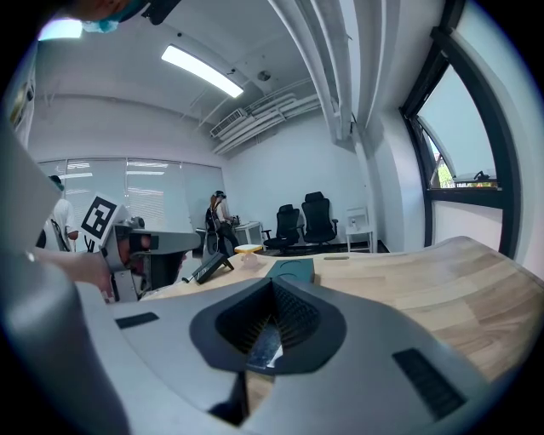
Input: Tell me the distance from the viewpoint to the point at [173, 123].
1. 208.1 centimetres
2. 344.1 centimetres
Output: 1.
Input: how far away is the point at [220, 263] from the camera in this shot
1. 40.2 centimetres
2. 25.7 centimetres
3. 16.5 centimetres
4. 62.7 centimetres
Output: 4.
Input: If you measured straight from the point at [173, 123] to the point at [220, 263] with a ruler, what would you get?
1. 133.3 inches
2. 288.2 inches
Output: 1.
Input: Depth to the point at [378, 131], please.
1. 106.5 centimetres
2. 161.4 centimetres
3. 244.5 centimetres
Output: 1.
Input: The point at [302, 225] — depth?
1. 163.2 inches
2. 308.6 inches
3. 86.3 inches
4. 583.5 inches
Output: 3.
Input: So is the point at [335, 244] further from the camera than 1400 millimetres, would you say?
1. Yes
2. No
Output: 1.
